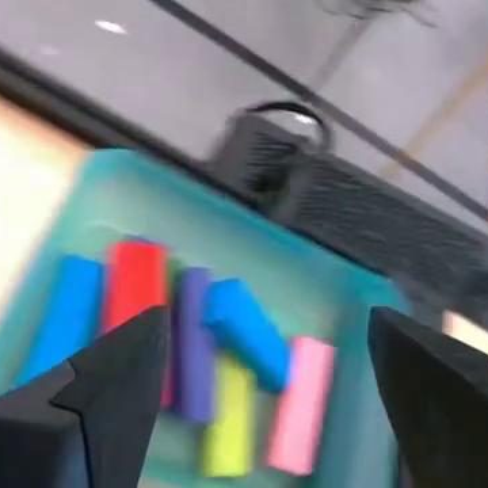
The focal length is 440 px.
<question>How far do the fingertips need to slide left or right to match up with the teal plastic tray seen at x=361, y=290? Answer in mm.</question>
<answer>67mm right</answer>
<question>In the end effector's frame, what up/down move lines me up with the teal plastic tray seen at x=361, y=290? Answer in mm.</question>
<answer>59mm down</answer>
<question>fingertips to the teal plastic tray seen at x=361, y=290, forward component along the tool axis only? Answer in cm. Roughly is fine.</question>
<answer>about 14cm</answer>
